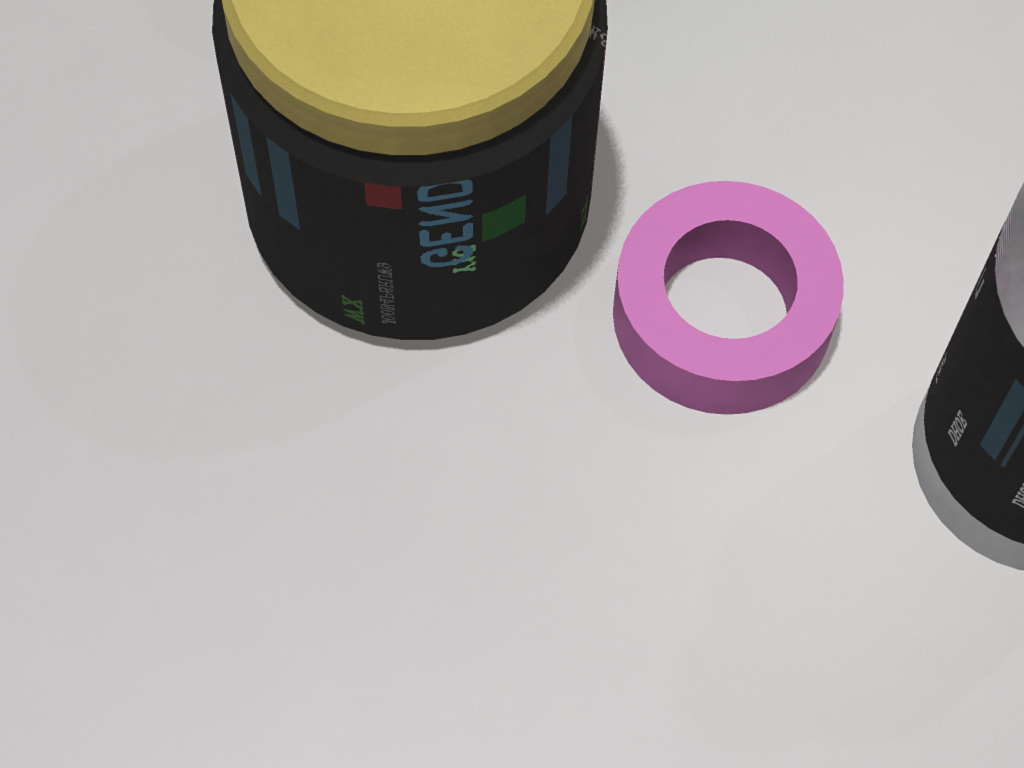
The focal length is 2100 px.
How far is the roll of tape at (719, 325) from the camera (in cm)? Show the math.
Actual size ≈ 5.7 cm
Edge pixels: (700, 410), (753, 184)
Apparent size = √((753 − 700)² + (410 − 184)²) = 232 px
Distance = focal length × actual size / apparent size = 2100 × 5.7 / 232 = 51.6 cm
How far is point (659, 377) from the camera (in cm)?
50.2
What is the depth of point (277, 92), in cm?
43.4
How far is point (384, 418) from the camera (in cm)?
50.5
